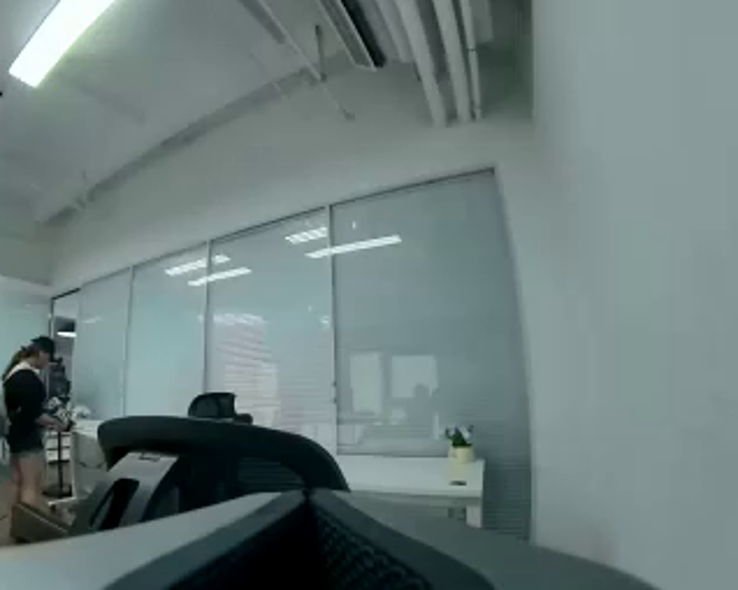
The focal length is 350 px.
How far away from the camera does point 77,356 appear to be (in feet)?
9.908

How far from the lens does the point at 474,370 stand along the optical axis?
1.791 metres

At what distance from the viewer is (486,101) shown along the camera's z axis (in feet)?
6.779

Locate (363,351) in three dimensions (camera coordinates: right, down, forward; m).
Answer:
(-0.030, 0.327, 2.009)

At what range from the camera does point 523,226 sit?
6.073 ft

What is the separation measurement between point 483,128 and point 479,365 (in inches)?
54.55

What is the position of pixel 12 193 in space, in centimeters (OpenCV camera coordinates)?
(-394.3, -126.6, 272.6)

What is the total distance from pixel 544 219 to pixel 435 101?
892 mm

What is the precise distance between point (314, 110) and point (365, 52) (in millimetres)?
924

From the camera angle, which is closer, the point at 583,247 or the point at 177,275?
the point at 583,247

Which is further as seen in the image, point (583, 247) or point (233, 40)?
point (233, 40)

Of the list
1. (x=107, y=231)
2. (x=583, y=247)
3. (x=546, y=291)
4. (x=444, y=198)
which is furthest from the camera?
(x=107, y=231)

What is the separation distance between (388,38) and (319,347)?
1766 mm

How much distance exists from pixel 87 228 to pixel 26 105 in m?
1.893

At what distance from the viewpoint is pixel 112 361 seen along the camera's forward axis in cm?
278.5

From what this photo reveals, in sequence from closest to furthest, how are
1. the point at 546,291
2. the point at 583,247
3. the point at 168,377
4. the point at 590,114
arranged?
the point at 590,114
the point at 583,247
the point at 546,291
the point at 168,377

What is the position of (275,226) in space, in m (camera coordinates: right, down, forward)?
(-0.657, -0.495, 2.419)

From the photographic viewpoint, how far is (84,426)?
2.049 metres

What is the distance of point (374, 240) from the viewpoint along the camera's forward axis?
2136 mm

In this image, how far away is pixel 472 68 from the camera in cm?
167.5

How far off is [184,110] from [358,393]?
255.7 cm

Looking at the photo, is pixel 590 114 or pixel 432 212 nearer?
pixel 590 114

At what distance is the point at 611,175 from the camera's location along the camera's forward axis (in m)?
1.002
